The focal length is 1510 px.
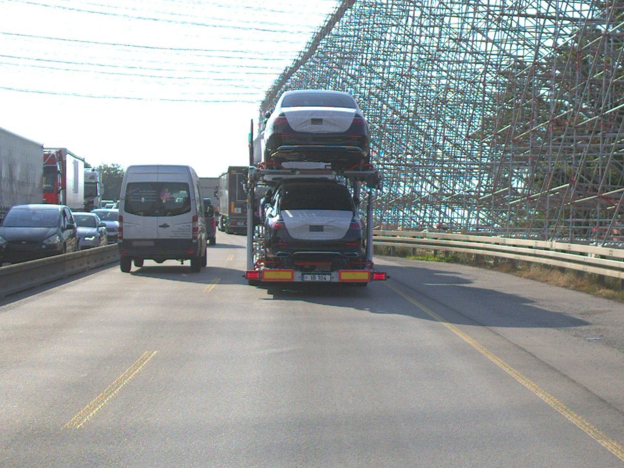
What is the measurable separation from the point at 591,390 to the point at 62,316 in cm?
1012

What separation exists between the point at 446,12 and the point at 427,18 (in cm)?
527

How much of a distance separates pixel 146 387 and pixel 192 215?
22.3 meters

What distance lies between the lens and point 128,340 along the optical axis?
18.0m

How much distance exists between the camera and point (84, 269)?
3483 centimetres

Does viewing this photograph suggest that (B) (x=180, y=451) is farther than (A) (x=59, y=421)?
No

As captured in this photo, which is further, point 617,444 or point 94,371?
point 94,371

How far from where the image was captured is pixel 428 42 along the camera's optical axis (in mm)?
69550

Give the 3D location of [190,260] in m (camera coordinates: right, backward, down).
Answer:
(-2.96, -36.80, 0.63)

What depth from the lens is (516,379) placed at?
1442 cm

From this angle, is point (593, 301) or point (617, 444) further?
point (593, 301)

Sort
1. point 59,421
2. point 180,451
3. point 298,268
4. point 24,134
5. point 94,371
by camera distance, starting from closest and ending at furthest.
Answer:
point 180,451, point 59,421, point 94,371, point 298,268, point 24,134

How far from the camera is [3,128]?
4571 cm

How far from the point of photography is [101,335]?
60.9 feet

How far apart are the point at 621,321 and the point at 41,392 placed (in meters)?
11.7

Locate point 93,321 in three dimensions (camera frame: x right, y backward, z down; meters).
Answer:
(-3.00, -20.85, 1.19)

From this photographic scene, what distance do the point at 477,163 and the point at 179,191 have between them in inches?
1022

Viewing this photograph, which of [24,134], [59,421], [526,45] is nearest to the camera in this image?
[59,421]

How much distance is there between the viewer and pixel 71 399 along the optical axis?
12435mm

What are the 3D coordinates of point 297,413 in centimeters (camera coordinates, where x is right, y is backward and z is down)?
(-11, -1190, 141)

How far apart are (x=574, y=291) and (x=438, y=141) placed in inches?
1387

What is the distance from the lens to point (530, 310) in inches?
968

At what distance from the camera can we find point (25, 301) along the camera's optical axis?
82.7 ft
